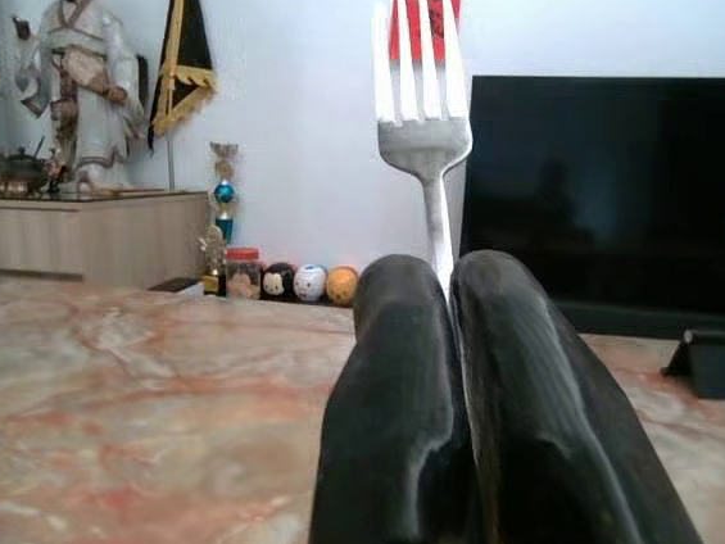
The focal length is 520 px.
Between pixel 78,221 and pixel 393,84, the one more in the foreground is pixel 393,84.
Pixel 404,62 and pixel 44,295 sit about 1073 mm from each other.
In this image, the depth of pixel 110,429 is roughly 511 mm.
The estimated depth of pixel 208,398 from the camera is 587 mm.
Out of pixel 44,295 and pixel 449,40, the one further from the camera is pixel 44,295.
